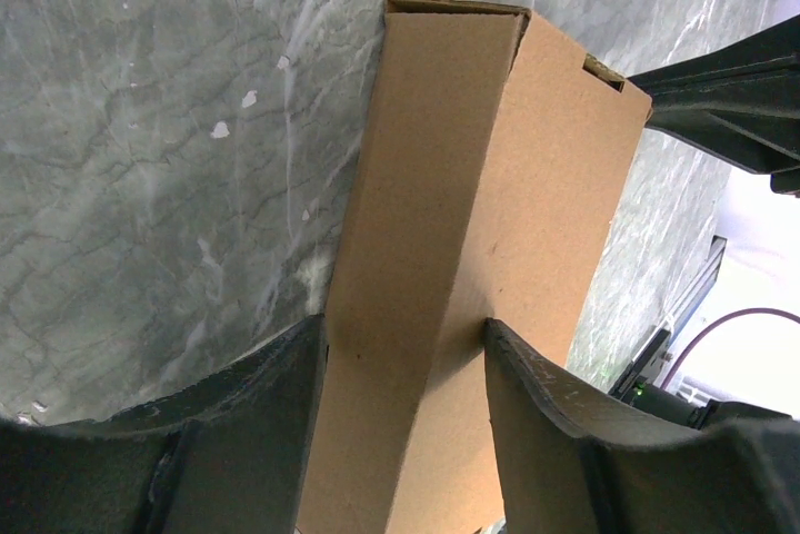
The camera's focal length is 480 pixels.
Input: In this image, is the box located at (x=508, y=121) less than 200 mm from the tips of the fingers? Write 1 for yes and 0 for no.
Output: 1
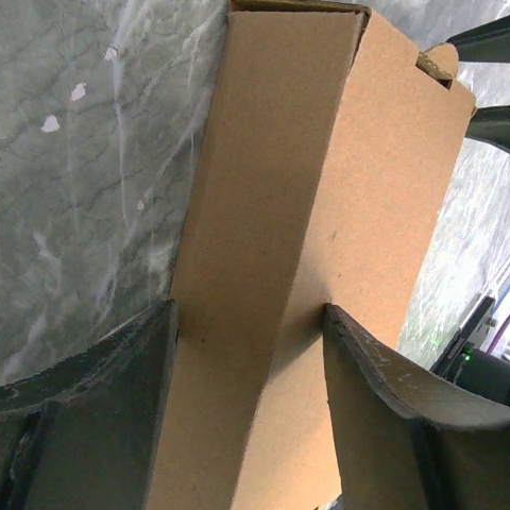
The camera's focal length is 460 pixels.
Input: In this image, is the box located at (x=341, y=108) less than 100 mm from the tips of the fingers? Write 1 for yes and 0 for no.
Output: 1
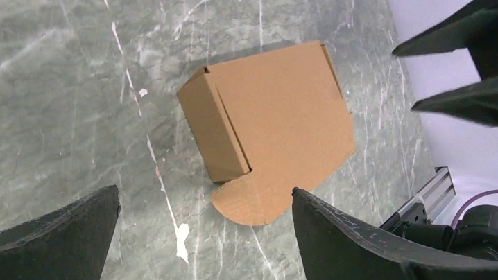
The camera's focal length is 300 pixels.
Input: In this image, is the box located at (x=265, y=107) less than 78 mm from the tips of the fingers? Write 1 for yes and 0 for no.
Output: 0
